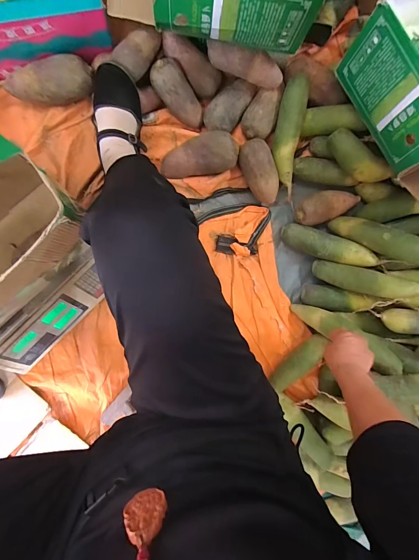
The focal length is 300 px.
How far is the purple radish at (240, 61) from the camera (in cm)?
59.0
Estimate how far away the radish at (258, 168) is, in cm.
66.4
